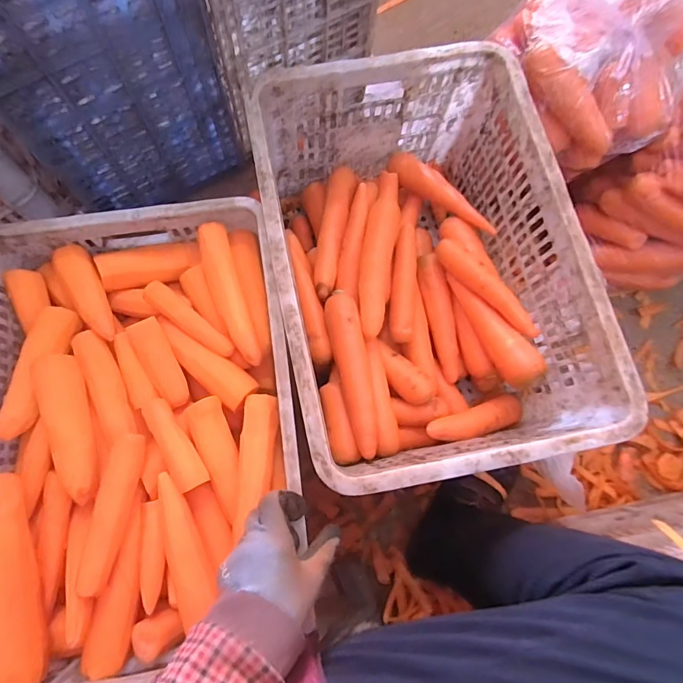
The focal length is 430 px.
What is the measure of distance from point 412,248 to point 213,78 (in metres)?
0.369

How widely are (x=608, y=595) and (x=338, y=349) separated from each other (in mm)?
377

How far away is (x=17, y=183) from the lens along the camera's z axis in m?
0.553

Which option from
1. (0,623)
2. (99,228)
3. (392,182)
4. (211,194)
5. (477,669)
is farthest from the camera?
(211,194)

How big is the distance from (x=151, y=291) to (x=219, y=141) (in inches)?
13.05

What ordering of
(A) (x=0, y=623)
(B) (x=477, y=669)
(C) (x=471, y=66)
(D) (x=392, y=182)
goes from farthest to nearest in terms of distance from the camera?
(D) (x=392, y=182)
(C) (x=471, y=66)
(A) (x=0, y=623)
(B) (x=477, y=669)

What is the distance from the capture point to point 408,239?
2.171 ft

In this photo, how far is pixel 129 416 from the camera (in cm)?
48.8

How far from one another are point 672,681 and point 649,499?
53.4cm

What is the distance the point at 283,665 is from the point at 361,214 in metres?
0.551

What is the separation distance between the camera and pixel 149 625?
17.42 inches

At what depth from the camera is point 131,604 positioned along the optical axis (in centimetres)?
44.6

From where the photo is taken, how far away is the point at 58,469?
1.489ft

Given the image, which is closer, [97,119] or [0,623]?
[0,623]

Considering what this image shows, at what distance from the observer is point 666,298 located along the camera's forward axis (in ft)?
2.804

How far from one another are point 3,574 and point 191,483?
198mm

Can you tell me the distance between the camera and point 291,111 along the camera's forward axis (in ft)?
1.976

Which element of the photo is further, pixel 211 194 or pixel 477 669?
pixel 211 194

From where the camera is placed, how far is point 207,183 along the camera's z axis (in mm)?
777

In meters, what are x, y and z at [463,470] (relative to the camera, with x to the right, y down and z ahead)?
(0.122, 0.131, 0.457)

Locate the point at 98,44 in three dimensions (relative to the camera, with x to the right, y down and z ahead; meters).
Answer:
(-0.274, -0.334, 0.464)

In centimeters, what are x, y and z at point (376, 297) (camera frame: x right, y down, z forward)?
(4.6, -6.3, 60.9)

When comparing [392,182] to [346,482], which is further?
[392,182]
